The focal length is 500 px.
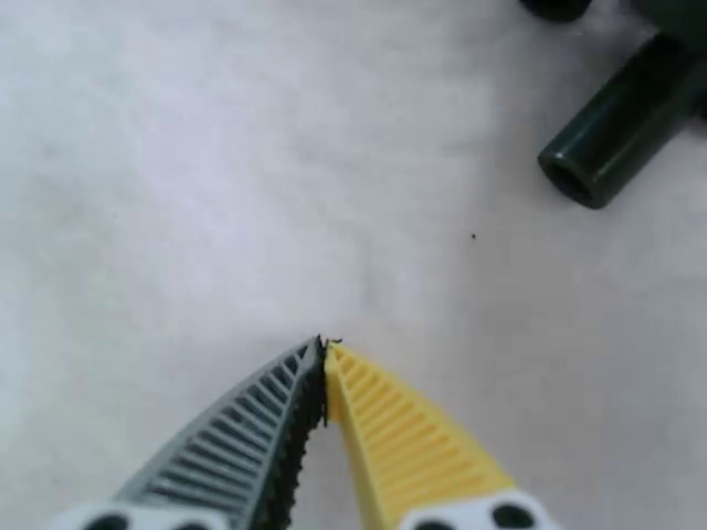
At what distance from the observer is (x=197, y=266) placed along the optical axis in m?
0.146

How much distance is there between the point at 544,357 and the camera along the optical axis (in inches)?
5.34

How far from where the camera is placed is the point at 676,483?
12.9 centimetres

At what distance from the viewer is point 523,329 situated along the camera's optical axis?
0.137 m

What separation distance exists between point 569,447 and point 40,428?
0.151m

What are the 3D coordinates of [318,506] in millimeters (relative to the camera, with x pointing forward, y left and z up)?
(139, 10, -66)

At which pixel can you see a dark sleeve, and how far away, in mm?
(612, 138), 125 mm

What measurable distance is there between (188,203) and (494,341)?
0.316 ft

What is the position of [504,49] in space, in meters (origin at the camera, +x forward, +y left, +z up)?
(0.141, -0.042, 0.062)

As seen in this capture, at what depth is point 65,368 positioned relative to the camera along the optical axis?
150 mm

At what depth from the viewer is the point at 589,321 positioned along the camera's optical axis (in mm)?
135

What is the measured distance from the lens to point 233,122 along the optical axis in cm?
14.4

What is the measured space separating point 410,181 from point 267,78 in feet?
0.165

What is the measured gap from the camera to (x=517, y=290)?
0.450ft

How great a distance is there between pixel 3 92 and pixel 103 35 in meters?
0.035
